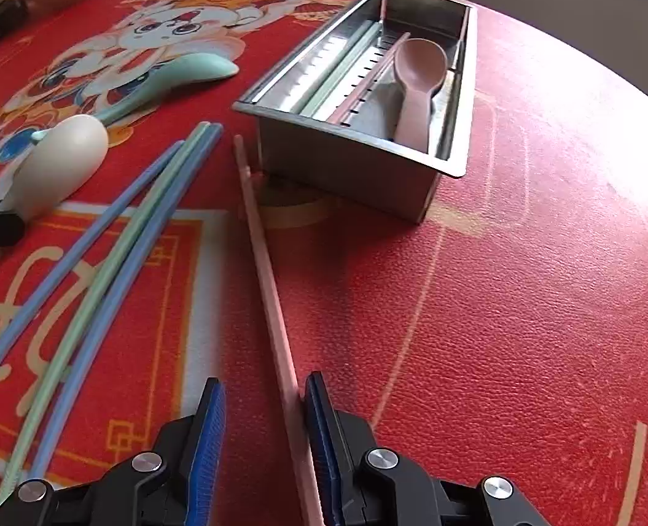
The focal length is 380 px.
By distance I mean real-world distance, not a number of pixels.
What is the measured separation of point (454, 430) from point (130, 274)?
5.53 inches

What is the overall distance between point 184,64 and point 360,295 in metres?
0.191

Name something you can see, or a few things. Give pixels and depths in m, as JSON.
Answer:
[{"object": "pink chopstick", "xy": [269, 286], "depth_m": 0.146}, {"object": "pink spoon", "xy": [417, 77], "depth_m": 0.221}]

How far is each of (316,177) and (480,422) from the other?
0.409ft

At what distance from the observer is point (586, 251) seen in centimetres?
17.7

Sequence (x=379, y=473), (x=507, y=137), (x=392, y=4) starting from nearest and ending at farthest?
(x=379, y=473)
(x=507, y=137)
(x=392, y=4)

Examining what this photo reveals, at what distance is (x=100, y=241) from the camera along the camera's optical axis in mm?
155

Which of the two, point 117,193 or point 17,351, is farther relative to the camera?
point 117,193

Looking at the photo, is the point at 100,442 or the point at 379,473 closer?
the point at 379,473

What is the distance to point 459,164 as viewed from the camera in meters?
0.138

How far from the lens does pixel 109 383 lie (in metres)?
0.120

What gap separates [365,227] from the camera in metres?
0.169

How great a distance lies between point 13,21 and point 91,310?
656 mm

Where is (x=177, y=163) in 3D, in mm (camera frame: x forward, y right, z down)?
(176, -71, -51)

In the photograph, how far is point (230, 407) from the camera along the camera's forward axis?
0.397ft

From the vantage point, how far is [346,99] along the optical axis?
22.3 cm

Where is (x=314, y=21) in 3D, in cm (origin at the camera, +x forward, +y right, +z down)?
(30.9, 0.0, -22.9)

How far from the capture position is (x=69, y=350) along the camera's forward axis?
0.402 feet
